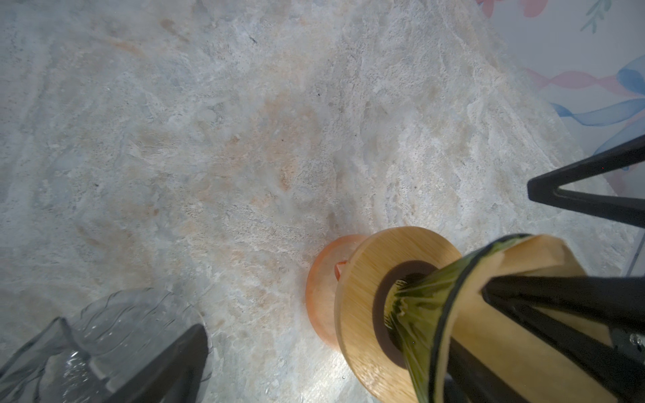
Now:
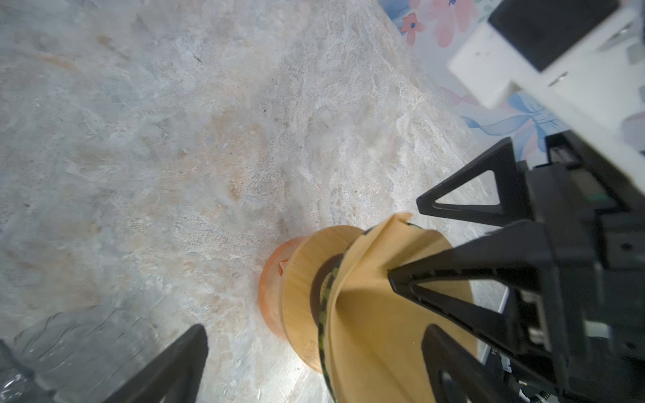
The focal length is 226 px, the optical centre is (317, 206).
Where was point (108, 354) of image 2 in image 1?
[159, 341]
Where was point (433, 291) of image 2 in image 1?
moved
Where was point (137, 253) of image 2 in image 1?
[189, 238]
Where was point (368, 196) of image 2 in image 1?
[429, 193]
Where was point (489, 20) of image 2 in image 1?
moved
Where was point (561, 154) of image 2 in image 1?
moved
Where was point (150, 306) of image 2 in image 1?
[199, 293]
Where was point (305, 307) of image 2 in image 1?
[366, 321]
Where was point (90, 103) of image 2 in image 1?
[152, 87]
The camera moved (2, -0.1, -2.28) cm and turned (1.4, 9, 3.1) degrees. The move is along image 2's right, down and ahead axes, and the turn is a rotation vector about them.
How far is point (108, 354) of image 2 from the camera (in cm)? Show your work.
In image 1: (159, 341)
Lens distortion: small, but non-square pixels can throw off triangulation
Depth by eye ≈ 15.2 cm
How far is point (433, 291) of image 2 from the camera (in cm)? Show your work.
In image 1: it moved, so can't triangulate
Depth by eye ≈ 13.2 cm
